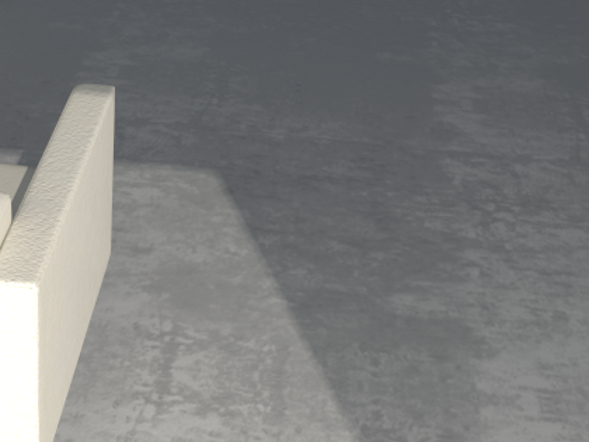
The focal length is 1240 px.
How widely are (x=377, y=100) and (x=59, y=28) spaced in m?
1.20

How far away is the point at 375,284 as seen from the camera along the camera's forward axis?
3.20 meters

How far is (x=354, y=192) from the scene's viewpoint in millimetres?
3600

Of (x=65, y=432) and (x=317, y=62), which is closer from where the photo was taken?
(x=65, y=432)

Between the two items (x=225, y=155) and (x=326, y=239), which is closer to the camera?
(x=326, y=239)

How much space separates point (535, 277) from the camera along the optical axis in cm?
330

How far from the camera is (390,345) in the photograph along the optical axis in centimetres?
297

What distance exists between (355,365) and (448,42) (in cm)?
208

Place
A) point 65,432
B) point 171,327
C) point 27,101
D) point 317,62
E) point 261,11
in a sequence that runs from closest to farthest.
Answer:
1. point 65,432
2. point 171,327
3. point 27,101
4. point 317,62
5. point 261,11

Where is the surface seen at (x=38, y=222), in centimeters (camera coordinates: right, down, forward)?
(-45, 0, 218)

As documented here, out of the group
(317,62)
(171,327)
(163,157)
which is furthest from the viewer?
(317,62)

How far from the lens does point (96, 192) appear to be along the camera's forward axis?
2565mm

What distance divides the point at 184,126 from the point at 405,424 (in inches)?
58.1

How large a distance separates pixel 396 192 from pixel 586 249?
56 centimetres

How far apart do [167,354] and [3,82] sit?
1.54 meters

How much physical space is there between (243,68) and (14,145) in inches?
37.8

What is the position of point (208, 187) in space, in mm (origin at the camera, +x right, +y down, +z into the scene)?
(-247, -97, 3551)

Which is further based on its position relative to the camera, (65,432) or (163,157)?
(163,157)

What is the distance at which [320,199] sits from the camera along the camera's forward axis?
3548mm

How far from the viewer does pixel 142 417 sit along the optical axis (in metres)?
2.66

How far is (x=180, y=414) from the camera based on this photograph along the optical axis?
8.81 ft

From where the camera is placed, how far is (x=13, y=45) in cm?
429

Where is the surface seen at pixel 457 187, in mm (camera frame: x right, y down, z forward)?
(481, -100, 3688)
